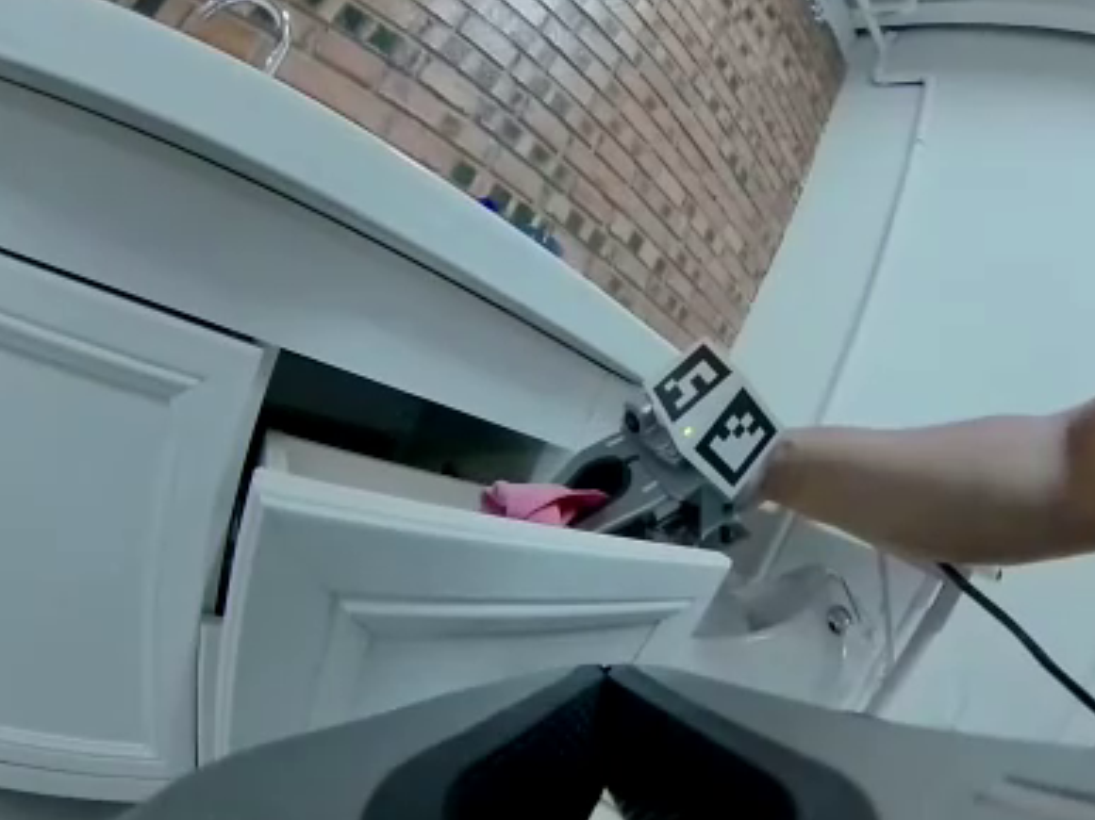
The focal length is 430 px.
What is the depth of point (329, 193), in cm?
20.6
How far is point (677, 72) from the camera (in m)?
0.841
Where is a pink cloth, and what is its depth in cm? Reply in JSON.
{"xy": [536, 501], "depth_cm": 26.6}
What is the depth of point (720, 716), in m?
0.075
